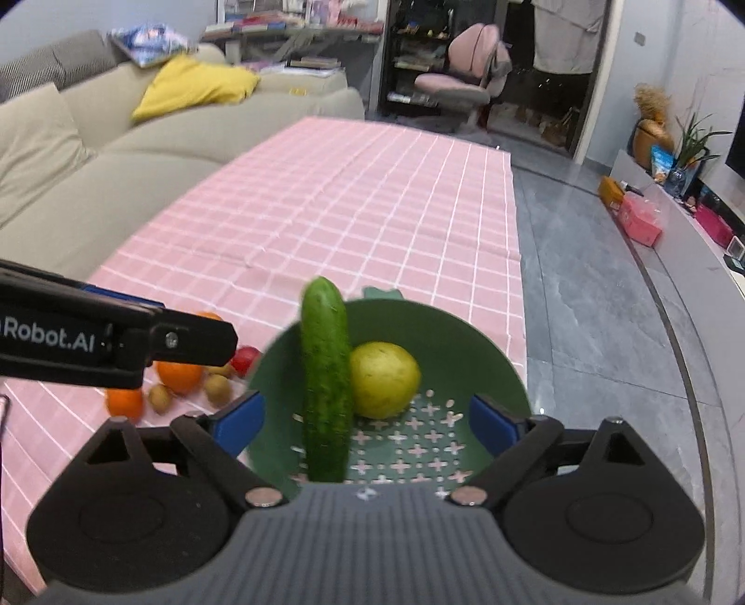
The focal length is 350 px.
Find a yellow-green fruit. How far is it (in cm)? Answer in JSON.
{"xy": [386, 374], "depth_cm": 25.4}
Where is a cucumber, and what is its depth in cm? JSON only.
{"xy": [324, 334], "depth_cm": 22.8}
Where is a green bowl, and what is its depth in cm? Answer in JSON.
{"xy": [430, 444], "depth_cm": 27.9}
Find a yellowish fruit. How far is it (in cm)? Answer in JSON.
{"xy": [159, 395], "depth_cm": 26.2}
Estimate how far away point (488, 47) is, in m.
1.500
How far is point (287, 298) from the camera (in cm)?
38.5
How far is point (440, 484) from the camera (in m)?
0.254
